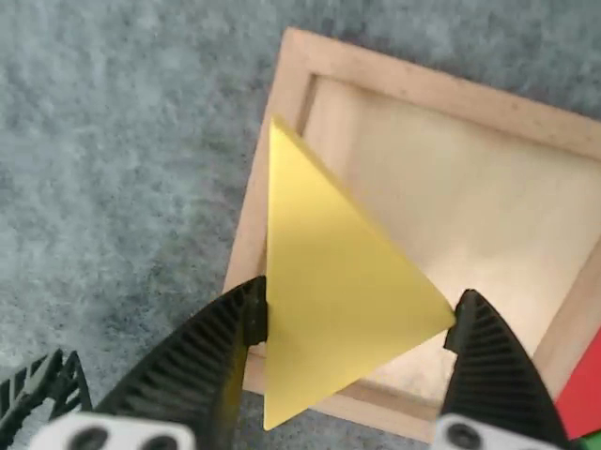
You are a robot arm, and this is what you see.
Q1. What's the camera depth reading for the spot at (58, 289)? Measure in m. Return JSON.
A1. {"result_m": 0.164}

Q2. Estimate the distance that separates the spot at (380, 322) and the square wooden tray near (432, 79). Measure in m. Return JSON.
A2. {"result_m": 0.074}

Q3. From the camera's point of view, which is nearer: the spot at (338, 246) or the spot at (284, 60)? Return JSON.
A3. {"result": "spot at (338, 246)"}

Q4. Can you estimate how far the spot at (284, 60) is from the spot at (478, 279)? Measure in m. Return JSON.
A4. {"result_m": 0.098}

Q5. Compare the depth of the spot at (401, 330) and the spot at (419, 382). Which is farther? Return JSON.
A5. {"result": "spot at (419, 382)"}

Q6. Give me the depth of the square wooden tray near (432, 79). Measure in m. Return JSON.
A6. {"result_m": 0.128}

